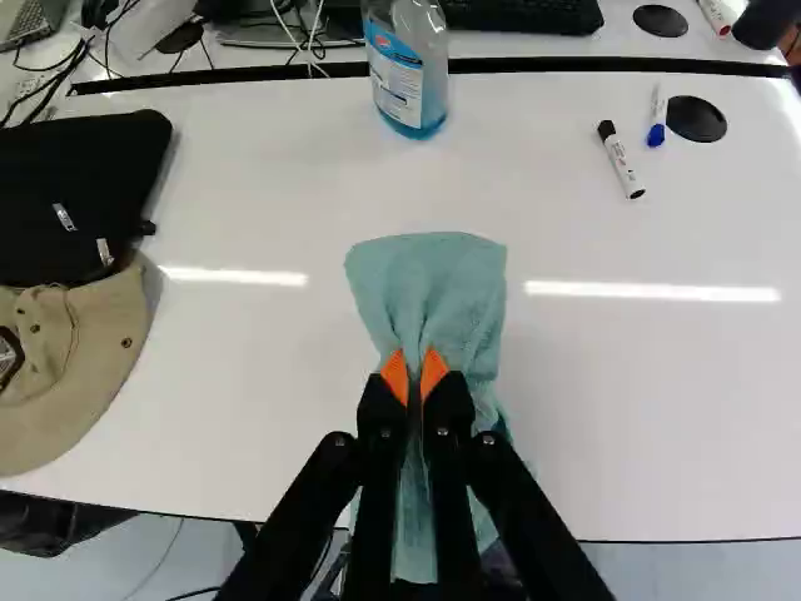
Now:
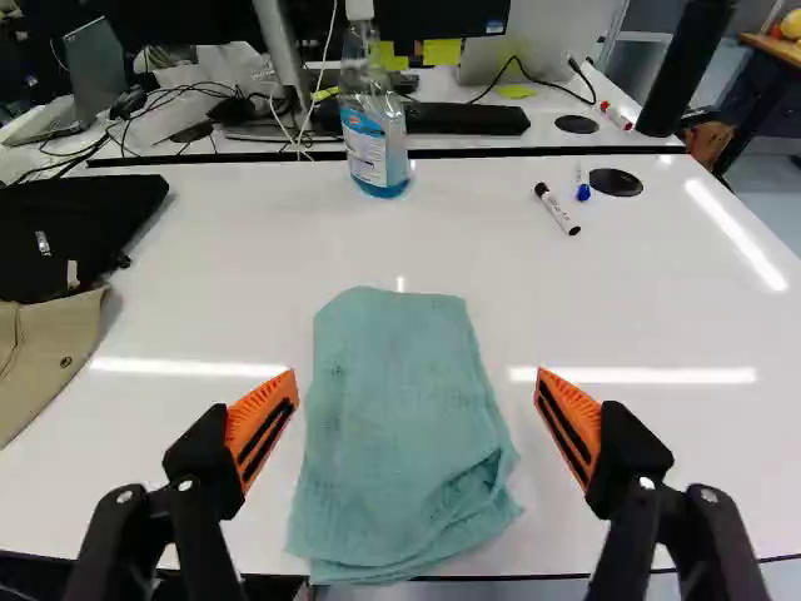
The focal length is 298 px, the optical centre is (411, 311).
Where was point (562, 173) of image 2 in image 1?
[635, 99]
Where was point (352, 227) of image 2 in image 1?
[382, 182]
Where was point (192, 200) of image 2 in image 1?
[198, 139]
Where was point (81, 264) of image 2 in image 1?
[110, 240]
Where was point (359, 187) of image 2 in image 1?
[388, 123]
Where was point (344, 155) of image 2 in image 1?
[366, 70]
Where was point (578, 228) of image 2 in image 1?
[643, 191]
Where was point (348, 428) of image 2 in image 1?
hidden
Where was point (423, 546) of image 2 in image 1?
hidden
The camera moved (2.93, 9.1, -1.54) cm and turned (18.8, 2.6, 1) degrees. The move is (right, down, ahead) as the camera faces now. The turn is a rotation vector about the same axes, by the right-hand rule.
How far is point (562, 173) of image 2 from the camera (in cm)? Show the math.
Same point in image 1: (635, 99)
Lens distortion: small
Corrected for the turn = (635, 99) rotated by (-18.8, -2.6, -1) degrees = (581, 223)
Shift in y = 223 - 173 = 50 px
Pixels from centre = 223 - 311 = -88 px
Depth = (focal length * move down - pixels from centre * move ahead) / shift = (298 * 9.1 - (-88) * (-1.54)) / 50 = (2711.8 - 135.52) / 50 = 2576.28 / 50 = 51.5 cm
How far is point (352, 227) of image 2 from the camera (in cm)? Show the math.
Same point in image 1: (382, 182)
Lens distortion: small
Corrected for the turn = (382, 182) rotated by (-18.8, -2.6, -1) degrees = (370, 287)
Shift in y = 287 - 227 = 60 px
Pixels from centre = 287 - 311 = -24 px
Depth = (focal length * move down - pixels from centre * move ahead) / shift = (298 * 9.1 - (-24) * (-1.54)) / 60 = (2711.8 - 36.96) / 60 = 2674.84 / 60 = 44.6 cm
